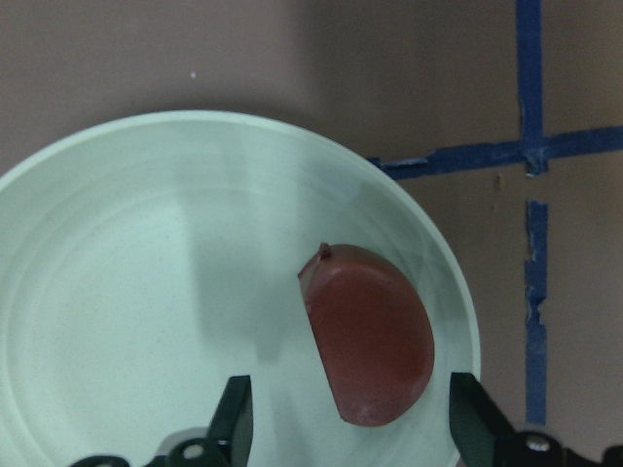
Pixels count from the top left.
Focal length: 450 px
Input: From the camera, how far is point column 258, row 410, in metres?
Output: 0.19 m.
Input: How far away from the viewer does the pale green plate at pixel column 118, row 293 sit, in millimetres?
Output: 173 mm.
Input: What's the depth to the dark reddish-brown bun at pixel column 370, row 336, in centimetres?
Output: 15 cm.
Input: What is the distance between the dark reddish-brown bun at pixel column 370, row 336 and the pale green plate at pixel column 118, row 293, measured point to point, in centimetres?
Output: 10 cm.
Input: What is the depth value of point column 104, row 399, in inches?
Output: 7 in.
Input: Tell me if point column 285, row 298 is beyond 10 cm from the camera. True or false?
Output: True.
